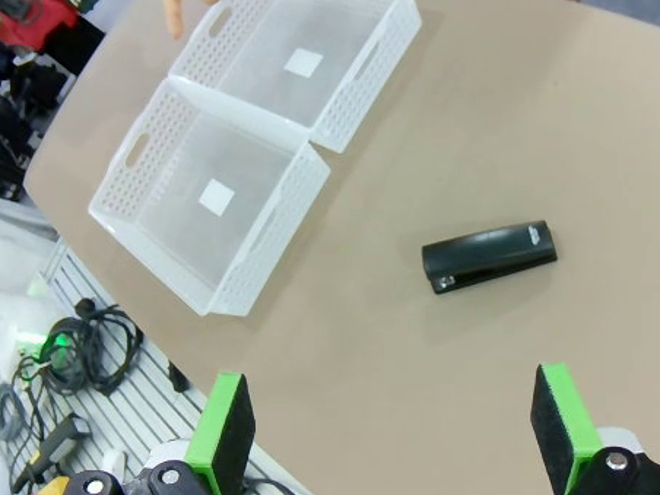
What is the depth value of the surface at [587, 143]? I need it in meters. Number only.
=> 0.461
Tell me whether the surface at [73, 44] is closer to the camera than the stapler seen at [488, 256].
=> No.
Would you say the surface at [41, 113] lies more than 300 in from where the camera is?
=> No.
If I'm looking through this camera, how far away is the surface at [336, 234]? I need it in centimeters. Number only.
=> 56.6
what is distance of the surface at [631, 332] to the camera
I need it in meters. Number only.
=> 0.396
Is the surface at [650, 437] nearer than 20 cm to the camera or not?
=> No.
